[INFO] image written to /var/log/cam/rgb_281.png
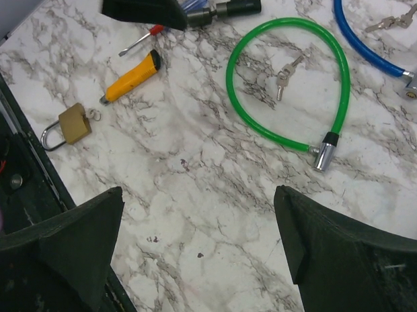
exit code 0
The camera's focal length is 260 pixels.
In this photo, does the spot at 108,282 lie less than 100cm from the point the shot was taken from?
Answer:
yes
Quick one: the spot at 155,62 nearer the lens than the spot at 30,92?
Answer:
yes
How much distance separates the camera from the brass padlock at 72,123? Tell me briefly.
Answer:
The depth is 50.0cm.
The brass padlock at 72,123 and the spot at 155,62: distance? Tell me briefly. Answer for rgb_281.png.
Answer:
Approximately 19.7cm.
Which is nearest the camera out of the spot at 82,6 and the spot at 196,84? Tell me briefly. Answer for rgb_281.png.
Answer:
The spot at 196,84 is closer.
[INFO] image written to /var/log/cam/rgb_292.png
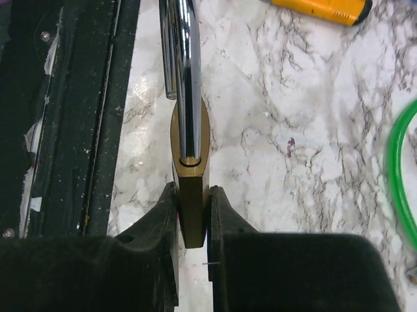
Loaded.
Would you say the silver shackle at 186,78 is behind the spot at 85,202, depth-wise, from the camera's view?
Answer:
no
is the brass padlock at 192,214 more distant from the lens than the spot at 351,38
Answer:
no
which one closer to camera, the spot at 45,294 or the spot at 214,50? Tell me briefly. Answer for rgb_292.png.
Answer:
It's the spot at 45,294.
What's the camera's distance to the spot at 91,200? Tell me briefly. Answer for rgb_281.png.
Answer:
I'd estimate 12.3cm.
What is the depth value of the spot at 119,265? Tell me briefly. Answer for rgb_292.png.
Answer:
Somewhere near 4.5cm.
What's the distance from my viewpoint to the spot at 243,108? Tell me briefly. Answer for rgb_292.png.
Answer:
31.9cm from the camera.
